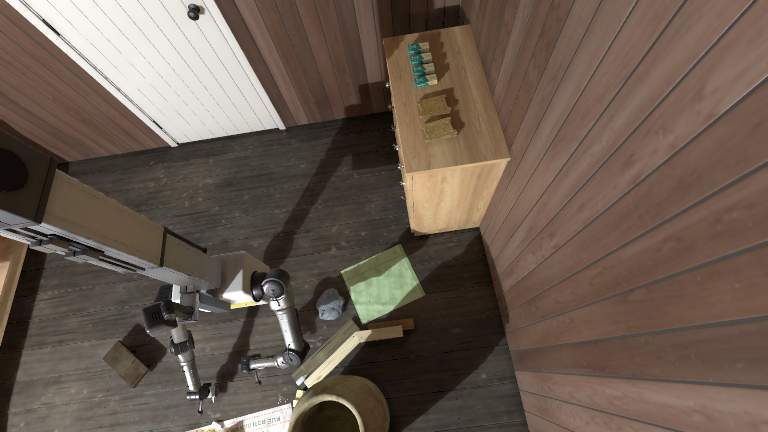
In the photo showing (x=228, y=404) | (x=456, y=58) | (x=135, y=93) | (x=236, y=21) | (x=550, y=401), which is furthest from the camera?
(x=135, y=93)

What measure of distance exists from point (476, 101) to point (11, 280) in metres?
2.955

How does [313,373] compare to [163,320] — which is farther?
[313,373]

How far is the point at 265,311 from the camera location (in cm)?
222.7

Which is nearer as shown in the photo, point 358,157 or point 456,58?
point 456,58

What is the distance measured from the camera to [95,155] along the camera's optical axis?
9.105 feet

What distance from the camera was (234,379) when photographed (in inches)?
82.39

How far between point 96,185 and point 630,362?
3.360m

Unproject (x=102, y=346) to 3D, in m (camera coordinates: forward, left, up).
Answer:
(2.234, 1.750, -0.811)

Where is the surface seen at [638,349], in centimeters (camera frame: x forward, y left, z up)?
(84.8, -60.1, -31.5)

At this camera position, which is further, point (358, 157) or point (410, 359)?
point (358, 157)

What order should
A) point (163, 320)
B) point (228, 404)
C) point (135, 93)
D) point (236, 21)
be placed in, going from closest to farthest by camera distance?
point (163, 320)
point (236, 21)
point (228, 404)
point (135, 93)

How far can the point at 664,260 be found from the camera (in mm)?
721

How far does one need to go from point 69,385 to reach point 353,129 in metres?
2.412

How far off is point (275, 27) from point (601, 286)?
6.455 ft

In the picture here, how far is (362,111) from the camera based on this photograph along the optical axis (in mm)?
2689

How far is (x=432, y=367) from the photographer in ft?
6.641

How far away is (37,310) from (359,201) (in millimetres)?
2231

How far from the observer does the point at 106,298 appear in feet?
7.715

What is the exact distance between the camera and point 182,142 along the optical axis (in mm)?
2764

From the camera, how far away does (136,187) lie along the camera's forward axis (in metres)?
2.661

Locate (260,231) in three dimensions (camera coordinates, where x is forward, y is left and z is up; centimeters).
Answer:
(243.7, 83.7, -10.5)

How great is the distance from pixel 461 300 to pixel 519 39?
1.433 metres
